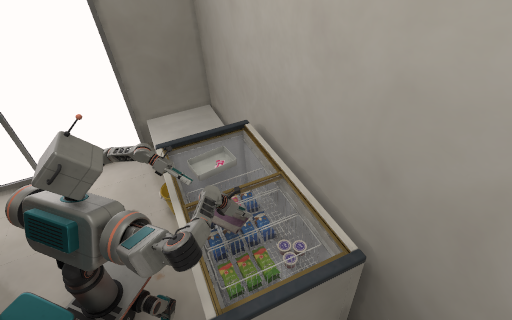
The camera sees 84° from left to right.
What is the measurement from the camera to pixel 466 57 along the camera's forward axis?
66.1cm

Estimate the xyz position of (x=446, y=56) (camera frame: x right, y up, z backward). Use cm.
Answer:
(46.9, 25.5, -70.2)

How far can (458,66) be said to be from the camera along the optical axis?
26.91 inches

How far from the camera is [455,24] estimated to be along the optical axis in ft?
2.170

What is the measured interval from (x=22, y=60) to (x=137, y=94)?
0.961 meters

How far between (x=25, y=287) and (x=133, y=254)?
1.914m

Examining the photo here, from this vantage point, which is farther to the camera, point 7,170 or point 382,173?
point 7,170

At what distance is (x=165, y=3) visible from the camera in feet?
8.800

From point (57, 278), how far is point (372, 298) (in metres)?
2.211

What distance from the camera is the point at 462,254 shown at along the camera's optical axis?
831mm

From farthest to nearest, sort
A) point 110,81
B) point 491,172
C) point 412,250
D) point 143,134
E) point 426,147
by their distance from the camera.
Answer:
point 143,134 > point 110,81 > point 412,250 > point 426,147 > point 491,172

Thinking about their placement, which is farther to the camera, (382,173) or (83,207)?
(83,207)

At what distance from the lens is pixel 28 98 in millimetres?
2642

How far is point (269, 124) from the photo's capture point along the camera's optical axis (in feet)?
6.287

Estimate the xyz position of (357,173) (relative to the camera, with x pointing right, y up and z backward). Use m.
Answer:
(0.419, -0.056, -1.180)

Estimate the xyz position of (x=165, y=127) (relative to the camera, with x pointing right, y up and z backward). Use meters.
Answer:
(-0.966, 0.347, -3.046)

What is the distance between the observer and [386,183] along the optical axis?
1.037 meters

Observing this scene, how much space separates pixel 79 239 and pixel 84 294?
1.126 feet

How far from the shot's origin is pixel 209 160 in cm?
182.2

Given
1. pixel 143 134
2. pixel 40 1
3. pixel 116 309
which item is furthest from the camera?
pixel 143 134

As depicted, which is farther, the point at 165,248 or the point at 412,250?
the point at 412,250

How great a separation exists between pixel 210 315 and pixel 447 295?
2.665 feet

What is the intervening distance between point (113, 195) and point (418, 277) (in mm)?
2688
